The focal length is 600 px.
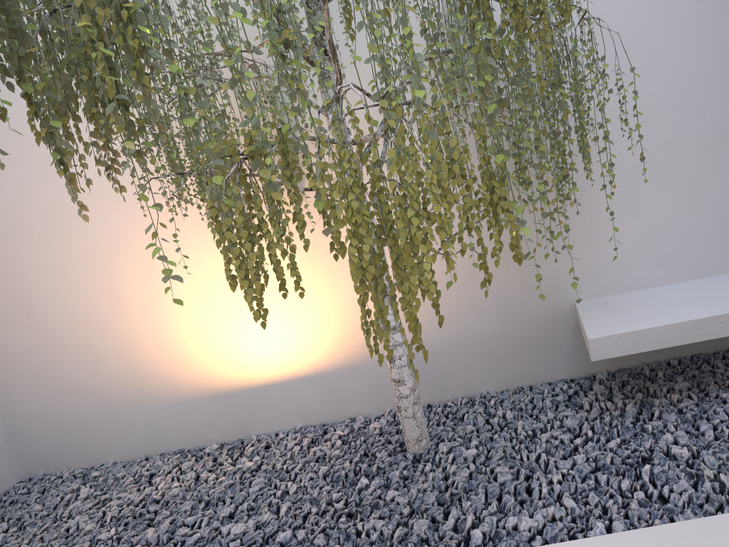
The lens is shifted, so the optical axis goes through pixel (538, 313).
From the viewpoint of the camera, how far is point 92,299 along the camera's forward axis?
3.14m

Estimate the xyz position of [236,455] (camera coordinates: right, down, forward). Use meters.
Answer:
(-1.52, 0.73, 3.10)

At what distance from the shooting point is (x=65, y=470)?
3.34 meters

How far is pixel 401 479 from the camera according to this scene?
2.53 m

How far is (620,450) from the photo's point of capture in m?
2.39

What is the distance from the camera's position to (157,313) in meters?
3.16

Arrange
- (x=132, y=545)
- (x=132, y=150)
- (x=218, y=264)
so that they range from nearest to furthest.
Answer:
(x=132, y=150)
(x=132, y=545)
(x=218, y=264)

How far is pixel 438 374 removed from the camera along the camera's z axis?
10.7 ft

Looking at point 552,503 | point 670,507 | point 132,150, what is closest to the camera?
point 132,150

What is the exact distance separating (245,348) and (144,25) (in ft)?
6.46

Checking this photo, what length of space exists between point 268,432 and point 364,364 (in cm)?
68

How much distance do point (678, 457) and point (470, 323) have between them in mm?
1387

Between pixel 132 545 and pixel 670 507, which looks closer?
pixel 670 507

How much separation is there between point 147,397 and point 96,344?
377 mm

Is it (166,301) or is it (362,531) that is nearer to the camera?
(362,531)

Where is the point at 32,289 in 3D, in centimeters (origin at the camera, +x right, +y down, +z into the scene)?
(-261, -13, 312)

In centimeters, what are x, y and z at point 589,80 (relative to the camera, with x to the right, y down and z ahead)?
(25, -113, 291)

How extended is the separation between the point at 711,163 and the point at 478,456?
182 centimetres

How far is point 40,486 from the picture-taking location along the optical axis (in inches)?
127

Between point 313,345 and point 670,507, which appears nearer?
point 670,507

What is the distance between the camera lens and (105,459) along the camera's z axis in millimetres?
3361

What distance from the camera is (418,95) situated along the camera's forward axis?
1.40 m

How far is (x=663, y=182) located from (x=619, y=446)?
1.38 m
